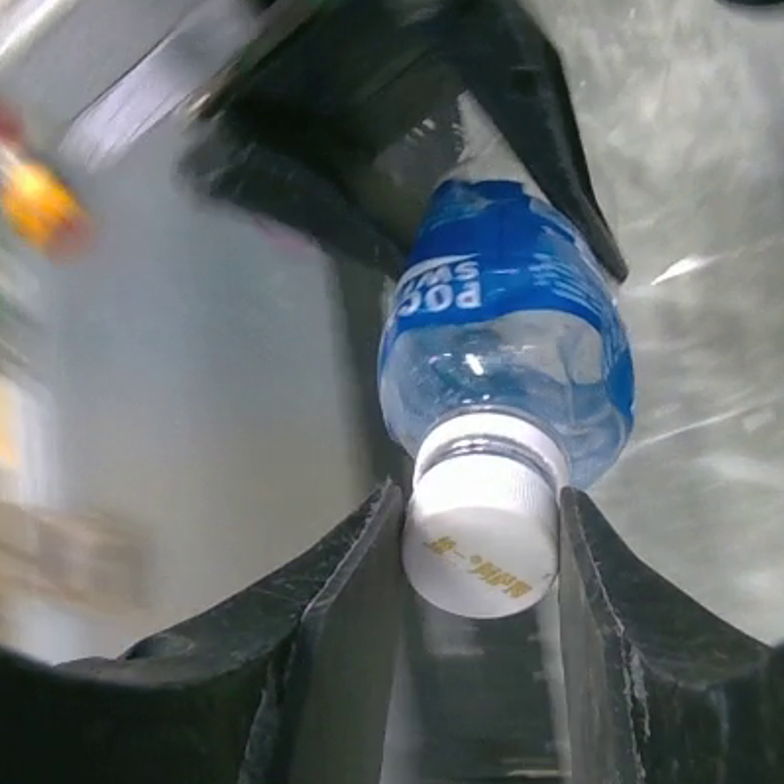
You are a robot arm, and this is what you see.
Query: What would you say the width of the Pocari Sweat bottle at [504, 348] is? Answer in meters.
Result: 0.060 m.
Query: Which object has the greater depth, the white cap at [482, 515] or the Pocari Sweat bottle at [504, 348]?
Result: The Pocari Sweat bottle.
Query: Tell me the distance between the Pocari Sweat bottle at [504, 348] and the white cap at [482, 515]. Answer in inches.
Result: 1.7 in.
